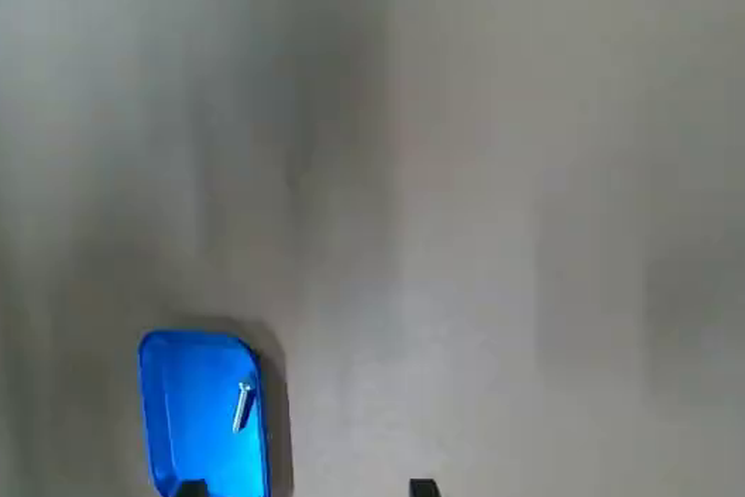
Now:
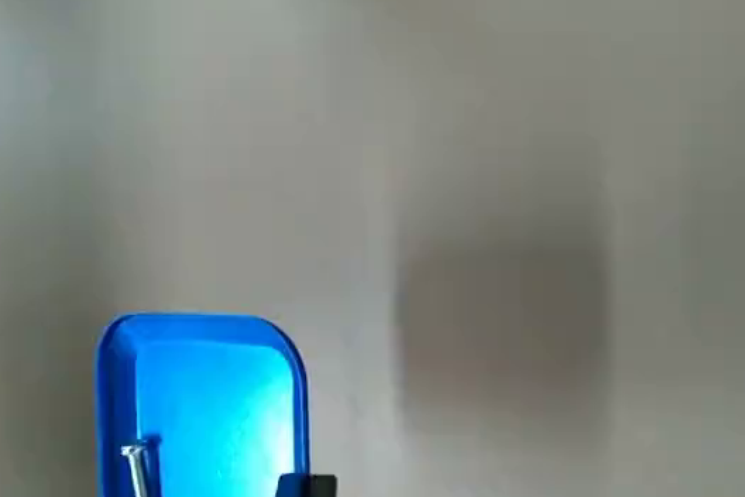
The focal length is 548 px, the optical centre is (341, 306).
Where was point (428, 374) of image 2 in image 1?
[303, 271]
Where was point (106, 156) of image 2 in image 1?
[0, 70]
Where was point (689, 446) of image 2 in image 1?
[522, 321]
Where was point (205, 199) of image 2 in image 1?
[96, 111]
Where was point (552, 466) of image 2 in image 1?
[411, 349]
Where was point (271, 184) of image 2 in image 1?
[155, 91]
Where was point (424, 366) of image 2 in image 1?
[299, 263]
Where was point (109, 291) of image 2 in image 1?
[17, 211]
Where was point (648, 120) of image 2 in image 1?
[485, 5]
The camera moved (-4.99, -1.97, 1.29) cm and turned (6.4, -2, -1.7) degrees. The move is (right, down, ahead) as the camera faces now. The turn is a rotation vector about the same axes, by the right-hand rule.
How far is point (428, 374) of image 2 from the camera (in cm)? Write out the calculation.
In image 1: (303, 271)
Lens distortion: small
Corrected for the turn = (303, 271) rotated by (-6.4, 2, 1.7) degrees = (322, 331)
Shift in x = 322 - 428 = -106 px
Pixels from centre = 322 - 341 = -19 px
Depth = (focal length · move right - pixels from centre · move ahead) / shift = (548 · (-4.99) - (-19) · 1.29) / (-106) = (-2734.52 - (-24.51)) / (-106) = -2710.01 / (-106) = 25.6 cm
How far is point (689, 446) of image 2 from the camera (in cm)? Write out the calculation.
In image 1: (522, 321)
Lens distortion: small
Corrected for the turn = (522, 321) rotated by (-6.4, 2, 1.7) degrees = (544, 389)
Shift in x = 544 - 689 = -145 px
Pixels from centre = 544 - 341 = 203 px
Depth = (focal length · move right - pixels from centre · move ahead) / shift = (548 · (-4.99) - 203 · 1.29) / (-145) = (-2734.52 - 261.87) / (-145) = -2996.39 / (-145) = 20.7 cm
